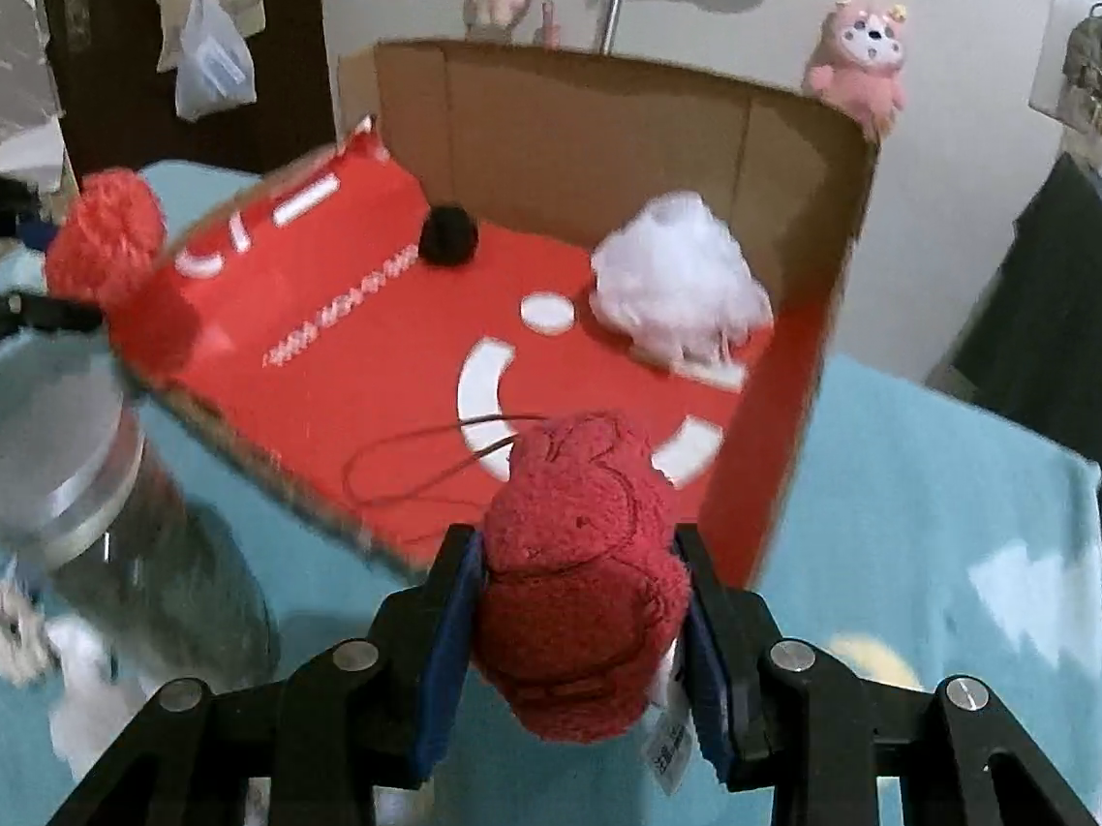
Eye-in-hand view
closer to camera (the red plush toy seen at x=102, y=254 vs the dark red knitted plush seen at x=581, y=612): the dark red knitted plush
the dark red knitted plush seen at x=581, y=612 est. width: 0.035 meters
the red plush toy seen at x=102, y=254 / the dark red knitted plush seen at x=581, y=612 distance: 0.244 meters
